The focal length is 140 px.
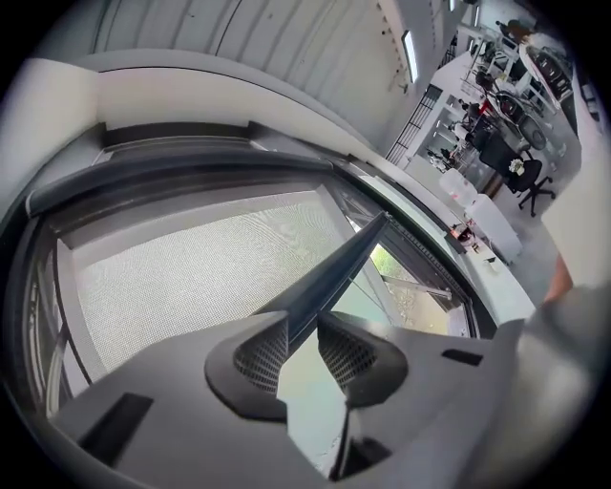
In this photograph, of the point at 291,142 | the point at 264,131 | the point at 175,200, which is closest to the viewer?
the point at 175,200

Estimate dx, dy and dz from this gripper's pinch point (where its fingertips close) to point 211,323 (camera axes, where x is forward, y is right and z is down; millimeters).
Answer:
(108, -178, 96)

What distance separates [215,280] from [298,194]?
409 millimetres

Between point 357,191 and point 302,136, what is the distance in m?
1.106

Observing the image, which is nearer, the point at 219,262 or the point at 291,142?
the point at 219,262

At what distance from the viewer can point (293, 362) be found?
0.265 meters

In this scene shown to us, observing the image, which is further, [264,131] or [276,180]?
[264,131]

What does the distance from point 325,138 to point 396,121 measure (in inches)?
126.66

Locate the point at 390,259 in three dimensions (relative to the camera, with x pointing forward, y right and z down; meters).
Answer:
(0.539, 0.360, 0.070)

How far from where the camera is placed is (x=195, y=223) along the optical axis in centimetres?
27.2

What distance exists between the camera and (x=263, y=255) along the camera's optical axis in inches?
13.56

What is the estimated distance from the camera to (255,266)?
32.1 cm

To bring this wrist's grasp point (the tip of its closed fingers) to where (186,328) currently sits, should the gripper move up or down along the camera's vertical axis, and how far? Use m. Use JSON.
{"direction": "down", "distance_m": 0.097}

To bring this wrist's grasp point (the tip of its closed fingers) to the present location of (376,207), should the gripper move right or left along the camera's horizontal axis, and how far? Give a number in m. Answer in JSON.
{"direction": "right", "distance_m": 0.264}

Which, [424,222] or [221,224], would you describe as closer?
[221,224]

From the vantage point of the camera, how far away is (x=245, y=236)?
0.338 metres

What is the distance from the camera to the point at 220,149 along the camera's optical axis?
0.795ft

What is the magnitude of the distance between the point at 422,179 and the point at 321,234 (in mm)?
2888

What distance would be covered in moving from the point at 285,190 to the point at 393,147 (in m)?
5.232

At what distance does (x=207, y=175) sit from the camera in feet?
0.770

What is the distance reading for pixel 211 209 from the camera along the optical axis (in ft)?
0.992

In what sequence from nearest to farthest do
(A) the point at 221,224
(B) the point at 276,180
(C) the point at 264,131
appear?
1. (A) the point at 221,224
2. (B) the point at 276,180
3. (C) the point at 264,131

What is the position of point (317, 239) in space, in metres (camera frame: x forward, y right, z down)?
(0.489, 0.047, -0.011)

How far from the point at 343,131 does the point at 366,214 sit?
1.664 meters

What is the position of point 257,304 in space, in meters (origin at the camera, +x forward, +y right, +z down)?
(0.285, -0.099, 0.132)

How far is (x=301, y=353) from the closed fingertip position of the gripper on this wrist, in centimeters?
26.8

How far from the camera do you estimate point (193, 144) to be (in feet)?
1.901
